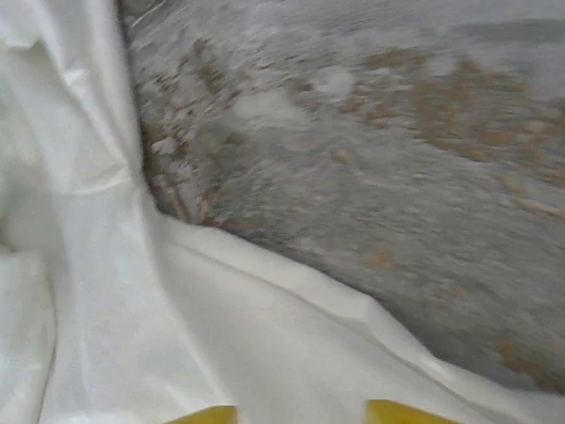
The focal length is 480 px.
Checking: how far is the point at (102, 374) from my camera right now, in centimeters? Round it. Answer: 21 cm
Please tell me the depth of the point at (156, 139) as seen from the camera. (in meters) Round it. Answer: 0.23 m
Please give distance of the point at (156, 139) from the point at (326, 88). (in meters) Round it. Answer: 0.10 m
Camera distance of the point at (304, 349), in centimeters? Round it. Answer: 17 cm
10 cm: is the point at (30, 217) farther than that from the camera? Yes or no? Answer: yes
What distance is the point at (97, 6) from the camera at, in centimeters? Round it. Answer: 26 cm
